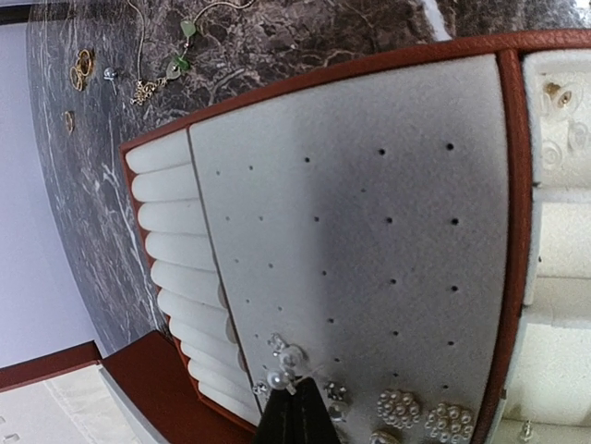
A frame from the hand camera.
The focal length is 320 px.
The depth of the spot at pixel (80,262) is 37.8 cm.
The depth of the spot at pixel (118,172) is 19.7 cm.
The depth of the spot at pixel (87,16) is 17.9 cm.
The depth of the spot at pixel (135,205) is 14.1 cm.
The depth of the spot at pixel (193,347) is 14.8 cm.
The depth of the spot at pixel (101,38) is 17.0 cm.
